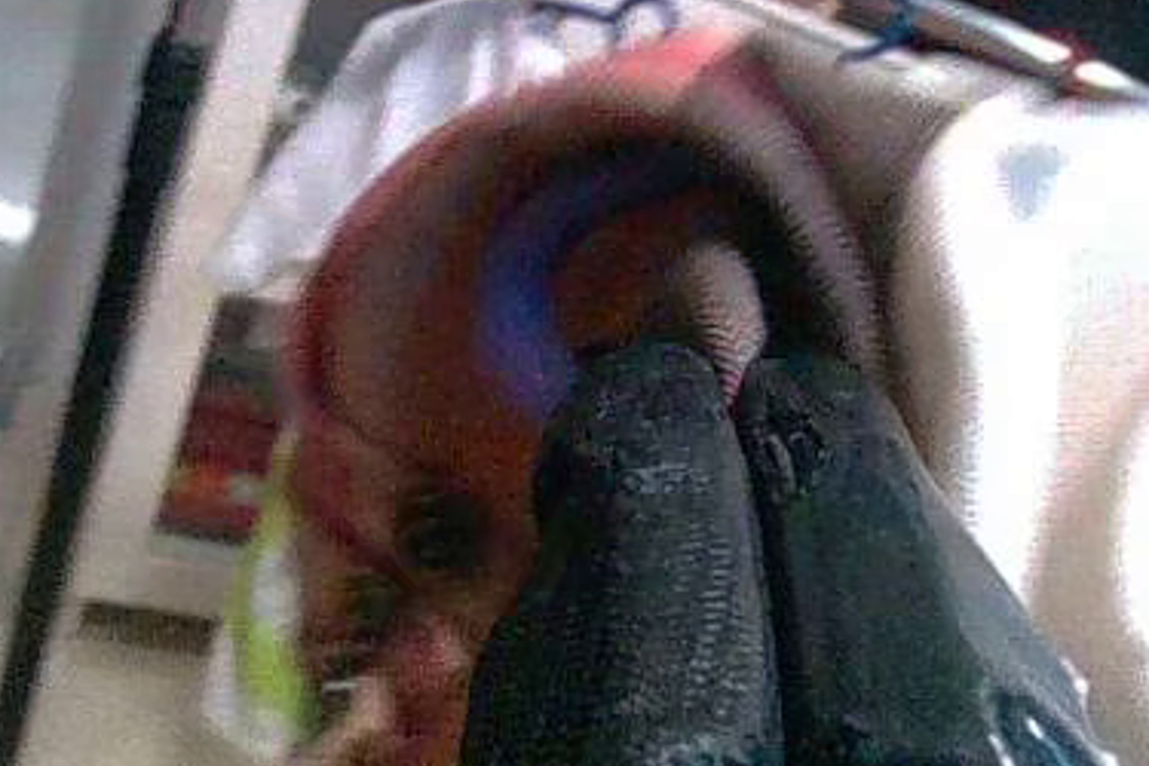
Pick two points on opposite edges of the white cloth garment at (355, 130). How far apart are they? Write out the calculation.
Physical span ≈ 23.2 cm
Endpoints: (233, 224), (526, 1)
Span in the image = √((526 − 233)² + (224 − 1)²) = 368 px
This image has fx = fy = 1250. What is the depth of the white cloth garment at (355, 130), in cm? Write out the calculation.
Distance from the camera = focal length × physical span / span in the image = 1250 × 23.2 / 368 = 78.8 cm
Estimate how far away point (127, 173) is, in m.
0.659
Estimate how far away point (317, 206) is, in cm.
77.3
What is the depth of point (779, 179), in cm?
9.8
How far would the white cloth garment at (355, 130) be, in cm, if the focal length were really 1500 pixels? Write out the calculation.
Distance from the camera = focal length × physical span / span in the image = 1500 × 23.2 / 368 = 94.6 cm
